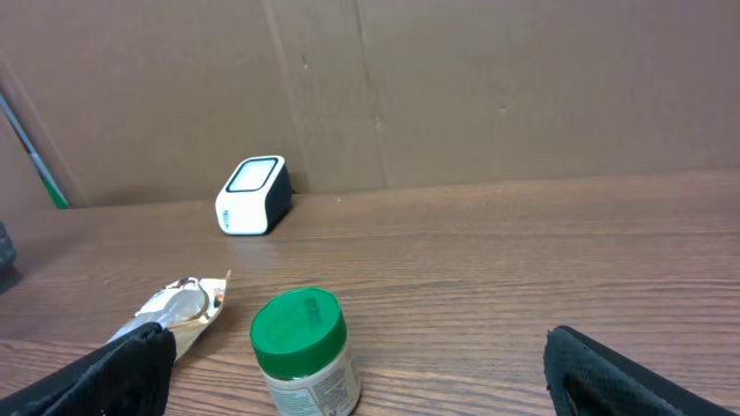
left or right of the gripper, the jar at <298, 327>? left
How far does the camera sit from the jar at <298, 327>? 257 mm
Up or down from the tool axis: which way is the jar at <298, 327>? down
